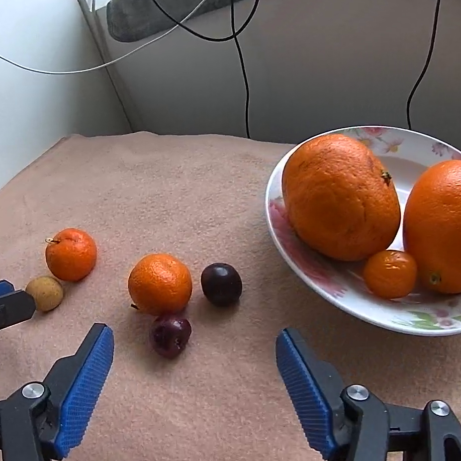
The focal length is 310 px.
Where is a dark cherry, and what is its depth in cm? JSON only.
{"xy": [170, 334], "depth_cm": 15.5}
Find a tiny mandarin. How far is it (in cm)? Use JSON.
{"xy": [388, 274], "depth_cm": 12.4}
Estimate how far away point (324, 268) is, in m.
0.15
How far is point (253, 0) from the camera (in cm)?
27.8
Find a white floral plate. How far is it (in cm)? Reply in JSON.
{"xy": [439, 322], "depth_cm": 10.2}
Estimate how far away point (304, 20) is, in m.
0.27
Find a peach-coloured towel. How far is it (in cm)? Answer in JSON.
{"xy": [190, 436], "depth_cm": 12.9}
